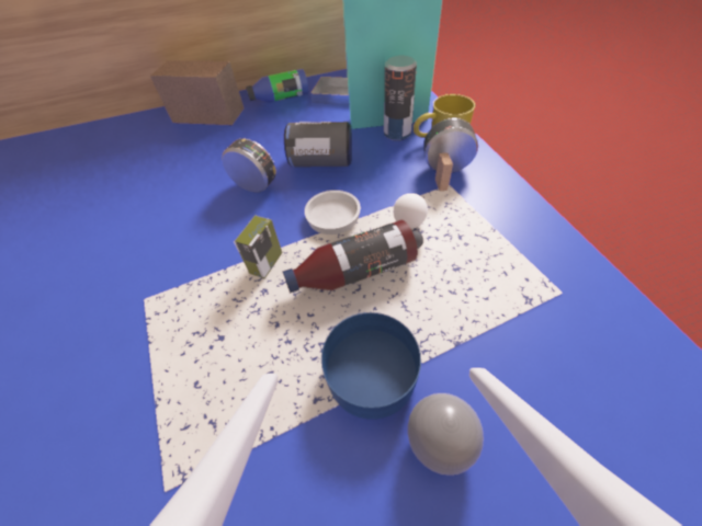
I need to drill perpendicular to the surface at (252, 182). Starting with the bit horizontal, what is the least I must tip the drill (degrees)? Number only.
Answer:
0
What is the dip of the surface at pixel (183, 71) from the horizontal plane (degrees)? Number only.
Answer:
2
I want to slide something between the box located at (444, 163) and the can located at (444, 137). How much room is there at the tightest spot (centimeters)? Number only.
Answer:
1.3
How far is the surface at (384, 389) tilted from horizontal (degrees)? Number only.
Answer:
0
